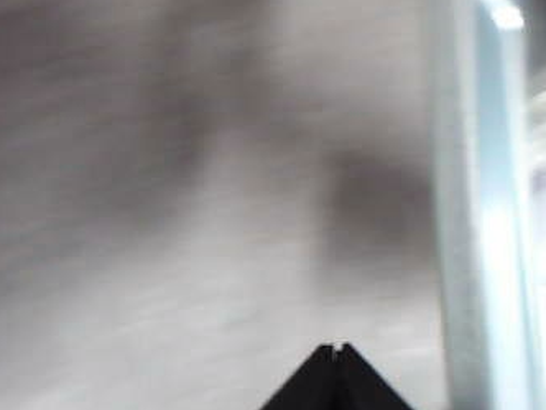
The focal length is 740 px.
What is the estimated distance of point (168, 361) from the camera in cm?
17.0

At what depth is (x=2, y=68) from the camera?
0.411ft

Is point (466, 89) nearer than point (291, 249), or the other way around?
point (466, 89)

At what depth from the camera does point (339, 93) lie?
208 millimetres

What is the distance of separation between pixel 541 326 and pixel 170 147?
0.332 ft

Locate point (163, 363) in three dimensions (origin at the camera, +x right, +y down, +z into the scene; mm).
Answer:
(-24, 35, 169)

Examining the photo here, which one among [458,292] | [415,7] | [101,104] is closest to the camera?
[101,104]

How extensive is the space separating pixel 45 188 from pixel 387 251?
139mm

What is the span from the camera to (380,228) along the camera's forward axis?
0.243 m

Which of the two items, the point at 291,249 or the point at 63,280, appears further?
the point at 291,249

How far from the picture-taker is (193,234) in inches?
6.67

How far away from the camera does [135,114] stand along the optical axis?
149 mm

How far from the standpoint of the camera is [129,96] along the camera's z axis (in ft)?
0.483

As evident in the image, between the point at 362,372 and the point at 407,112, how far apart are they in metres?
0.142

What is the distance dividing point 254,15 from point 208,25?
0.052 feet

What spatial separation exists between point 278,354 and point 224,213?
51 mm

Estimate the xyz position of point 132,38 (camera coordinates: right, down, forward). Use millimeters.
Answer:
(-26, -32, 145)

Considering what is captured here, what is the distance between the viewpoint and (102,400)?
0.512 ft

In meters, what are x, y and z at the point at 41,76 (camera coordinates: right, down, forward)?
(-0.039, -0.022, 0.131)

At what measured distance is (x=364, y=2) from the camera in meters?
0.209

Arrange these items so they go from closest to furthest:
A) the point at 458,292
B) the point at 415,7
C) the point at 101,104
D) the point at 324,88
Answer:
the point at 101,104 → the point at 458,292 → the point at 324,88 → the point at 415,7

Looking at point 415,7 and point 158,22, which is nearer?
point 158,22

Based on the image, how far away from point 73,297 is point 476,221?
8.5 centimetres
